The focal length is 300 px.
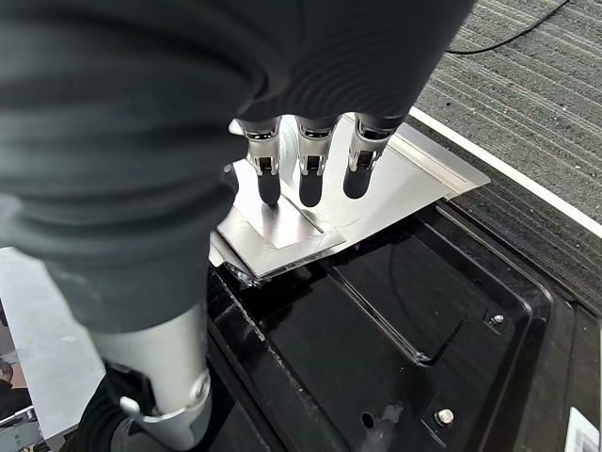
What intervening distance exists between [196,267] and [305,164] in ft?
0.345

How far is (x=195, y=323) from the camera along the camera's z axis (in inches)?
3.56

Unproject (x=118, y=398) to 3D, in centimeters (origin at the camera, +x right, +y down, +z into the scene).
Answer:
(-5.1, 4.7, 9.1)

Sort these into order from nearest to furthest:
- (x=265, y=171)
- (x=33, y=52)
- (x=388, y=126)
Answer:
(x=33, y=52), (x=388, y=126), (x=265, y=171)

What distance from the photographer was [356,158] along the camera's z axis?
0.146m

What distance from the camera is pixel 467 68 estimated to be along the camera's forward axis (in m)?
0.607

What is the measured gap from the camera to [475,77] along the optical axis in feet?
1.972

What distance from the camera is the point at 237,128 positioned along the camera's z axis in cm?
19.6

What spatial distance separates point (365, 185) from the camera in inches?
6.70

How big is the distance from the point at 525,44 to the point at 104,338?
771 mm

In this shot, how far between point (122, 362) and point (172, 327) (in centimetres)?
1.7

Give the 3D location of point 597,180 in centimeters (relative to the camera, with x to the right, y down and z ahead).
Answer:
(54.0, -11.0, 51.0)

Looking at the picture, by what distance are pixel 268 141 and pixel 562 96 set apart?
65.6cm

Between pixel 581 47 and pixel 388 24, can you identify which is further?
pixel 581 47

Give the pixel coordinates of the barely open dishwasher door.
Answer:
(375, 179)

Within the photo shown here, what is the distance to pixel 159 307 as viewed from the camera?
7.3 centimetres

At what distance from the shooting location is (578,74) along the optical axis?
0.496 meters

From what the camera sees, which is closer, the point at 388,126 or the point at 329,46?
the point at 329,46
